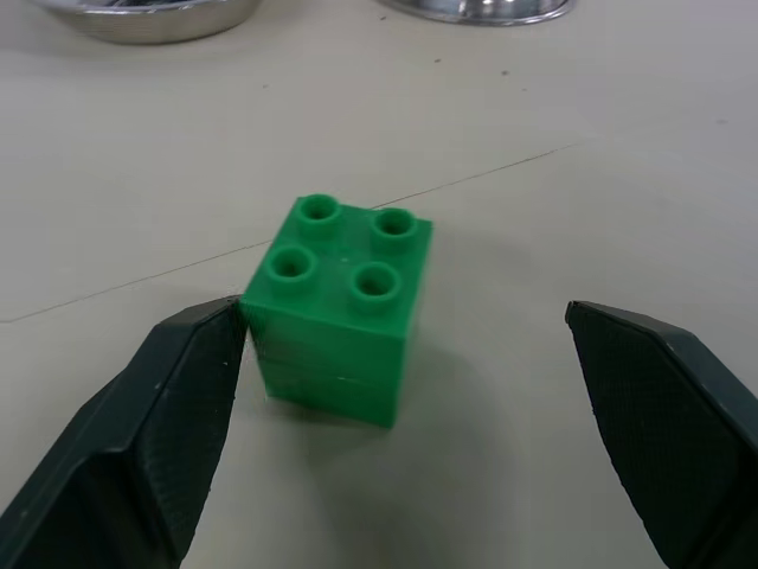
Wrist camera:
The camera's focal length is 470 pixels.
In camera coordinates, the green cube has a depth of 9.3 centimetres.
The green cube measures 3.4 centimetres across.
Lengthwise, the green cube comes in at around 5.0 centimetres.
